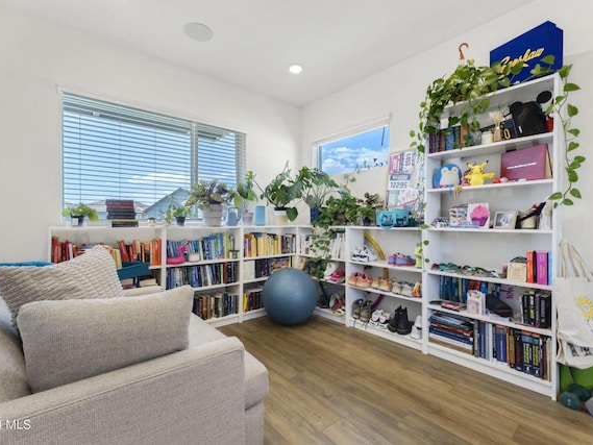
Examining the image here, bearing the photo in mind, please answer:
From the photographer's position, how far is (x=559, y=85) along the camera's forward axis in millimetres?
1849

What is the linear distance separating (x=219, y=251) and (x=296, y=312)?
1.02 meters

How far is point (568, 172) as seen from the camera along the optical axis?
180 cm

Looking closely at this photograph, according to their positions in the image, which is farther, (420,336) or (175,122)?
(175,122)

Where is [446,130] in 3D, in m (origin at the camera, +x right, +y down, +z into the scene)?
(1.23, -0.76, 2.40)

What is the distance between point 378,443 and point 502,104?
2.48 meters

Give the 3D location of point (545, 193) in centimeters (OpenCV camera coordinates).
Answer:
(177, -21, 209)

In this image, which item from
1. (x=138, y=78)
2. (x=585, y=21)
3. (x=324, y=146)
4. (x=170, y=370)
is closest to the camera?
(x=170, y=370)

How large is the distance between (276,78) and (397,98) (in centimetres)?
134

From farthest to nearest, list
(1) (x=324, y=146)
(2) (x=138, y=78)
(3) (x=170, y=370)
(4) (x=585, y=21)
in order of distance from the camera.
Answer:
(1) (x=324, y=146)
(2) (x=138, y=78)
(4) (x=585, y=21)
(3) (x=170, y=370)

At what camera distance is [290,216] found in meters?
3.41

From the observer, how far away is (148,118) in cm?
288

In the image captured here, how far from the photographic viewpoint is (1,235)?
2.11 metres

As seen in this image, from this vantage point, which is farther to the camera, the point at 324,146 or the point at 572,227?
the point at 324,146

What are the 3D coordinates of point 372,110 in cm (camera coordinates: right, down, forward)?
(83, -123, 319)

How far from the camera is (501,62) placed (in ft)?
6.83

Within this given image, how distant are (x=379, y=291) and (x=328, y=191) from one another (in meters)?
1.38

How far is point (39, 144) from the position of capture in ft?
7.43

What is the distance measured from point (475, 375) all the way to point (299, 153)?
3.11 metres

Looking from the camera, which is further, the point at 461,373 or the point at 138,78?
the point at 138,78

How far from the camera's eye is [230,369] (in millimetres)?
1009

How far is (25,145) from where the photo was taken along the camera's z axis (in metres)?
2.20

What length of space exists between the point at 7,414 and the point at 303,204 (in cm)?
347
